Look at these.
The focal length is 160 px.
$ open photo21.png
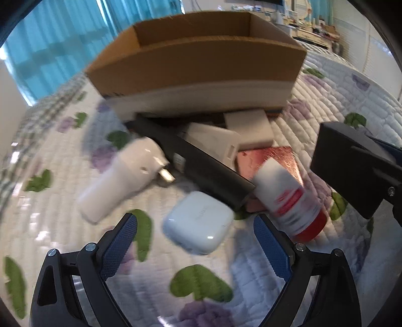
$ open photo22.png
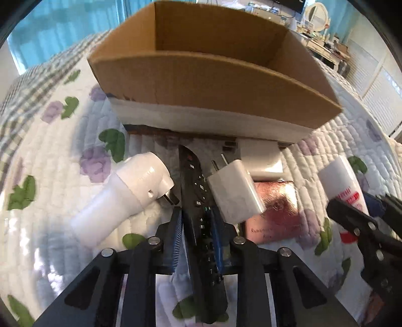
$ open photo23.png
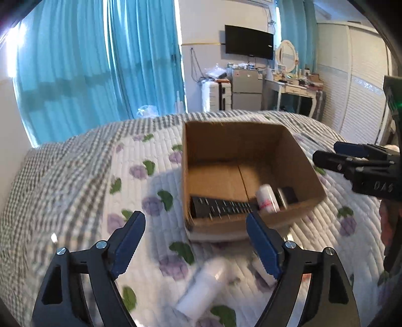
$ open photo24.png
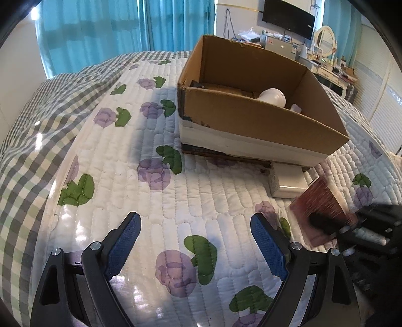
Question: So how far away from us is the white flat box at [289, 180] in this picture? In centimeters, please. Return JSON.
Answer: {"answer_cm": 18.2}

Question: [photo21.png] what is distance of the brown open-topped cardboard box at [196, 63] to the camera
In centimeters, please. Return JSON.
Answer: {"answer_cm": 10.4}

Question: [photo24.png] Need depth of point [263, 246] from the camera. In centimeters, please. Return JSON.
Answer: {"answer_cm": 8.5}

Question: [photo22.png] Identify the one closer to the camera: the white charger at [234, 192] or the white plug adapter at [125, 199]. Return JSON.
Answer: {"answer": "white plug adapter"}

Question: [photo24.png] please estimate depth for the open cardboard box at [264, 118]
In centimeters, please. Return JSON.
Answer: {"answer_cm": 12.8}

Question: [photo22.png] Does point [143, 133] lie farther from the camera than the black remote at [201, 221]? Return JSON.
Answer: {"answer": true}

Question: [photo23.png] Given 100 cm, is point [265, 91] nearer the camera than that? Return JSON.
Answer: {"answer": false}

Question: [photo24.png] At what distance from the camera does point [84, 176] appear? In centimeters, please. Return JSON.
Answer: {"answer_cm": 12.1}

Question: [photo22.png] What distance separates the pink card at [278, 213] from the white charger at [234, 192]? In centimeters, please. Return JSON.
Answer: {"answer_cm": 6.3}

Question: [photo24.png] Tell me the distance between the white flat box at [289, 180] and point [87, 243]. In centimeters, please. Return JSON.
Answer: {"answer_cm": 23.2}

